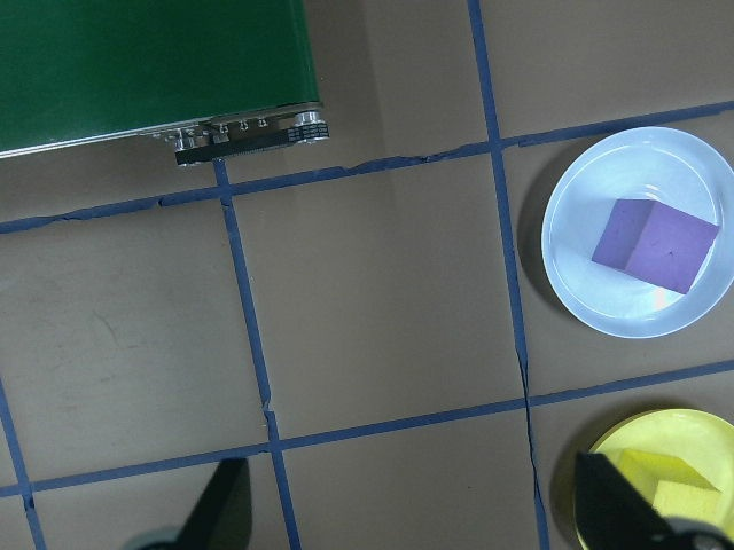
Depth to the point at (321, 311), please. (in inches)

18.9 inches

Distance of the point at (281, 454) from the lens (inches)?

19.7 inches

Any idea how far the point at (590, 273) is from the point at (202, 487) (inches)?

16.3 inches

